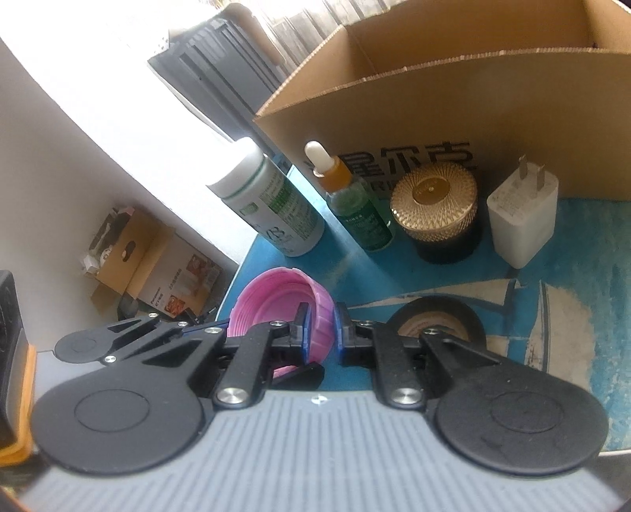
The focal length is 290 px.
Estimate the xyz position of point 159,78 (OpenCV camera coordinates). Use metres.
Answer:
(-0.535, -0.552, 0.770)

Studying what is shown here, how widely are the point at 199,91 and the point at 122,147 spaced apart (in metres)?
0.42

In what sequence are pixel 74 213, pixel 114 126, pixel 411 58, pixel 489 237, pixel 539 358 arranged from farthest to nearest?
pixel 74 213 > pixel 114 126 > pixel 411 58 > pixel 489 237 > pixel 539 358

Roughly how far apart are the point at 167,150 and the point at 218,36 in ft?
1.94

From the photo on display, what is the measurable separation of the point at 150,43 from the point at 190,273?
0.96 m

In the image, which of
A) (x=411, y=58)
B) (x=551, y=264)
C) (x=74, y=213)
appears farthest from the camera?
(x=74, y=213)

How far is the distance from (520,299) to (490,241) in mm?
50

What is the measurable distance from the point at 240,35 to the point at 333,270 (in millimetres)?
1281

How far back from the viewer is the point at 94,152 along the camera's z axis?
0.69 metres

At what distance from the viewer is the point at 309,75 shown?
268 millimetres

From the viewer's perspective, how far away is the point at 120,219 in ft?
3.04

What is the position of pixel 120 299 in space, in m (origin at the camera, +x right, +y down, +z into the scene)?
(-0.884, 0.249, 1.081)

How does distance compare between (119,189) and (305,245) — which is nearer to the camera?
(305,245)

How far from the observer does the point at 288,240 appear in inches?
10.40

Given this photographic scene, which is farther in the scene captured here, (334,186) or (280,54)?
(280,54)

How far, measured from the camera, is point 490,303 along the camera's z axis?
0.531ft

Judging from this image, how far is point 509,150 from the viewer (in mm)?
151

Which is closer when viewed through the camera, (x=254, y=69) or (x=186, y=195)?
(x=186, y=195)

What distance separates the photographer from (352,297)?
23.1cm

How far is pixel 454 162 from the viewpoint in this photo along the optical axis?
0.18 metres

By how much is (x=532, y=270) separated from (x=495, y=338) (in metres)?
0.05

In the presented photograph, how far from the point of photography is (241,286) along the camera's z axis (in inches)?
12.34

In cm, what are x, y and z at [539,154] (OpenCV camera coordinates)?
(13.8, -5.5, 13.9)
